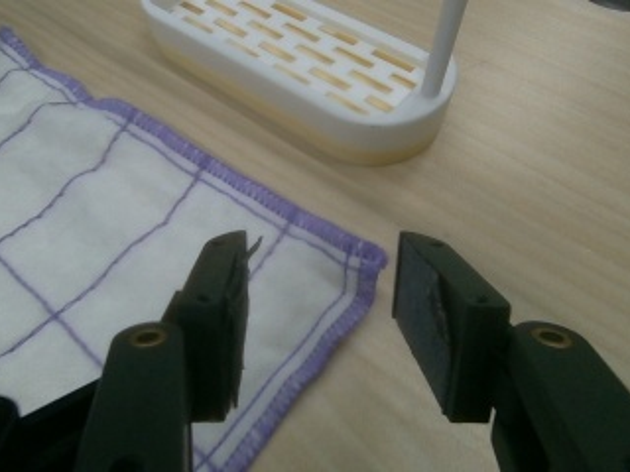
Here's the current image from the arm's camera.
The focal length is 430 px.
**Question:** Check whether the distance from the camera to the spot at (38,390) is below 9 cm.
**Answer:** no

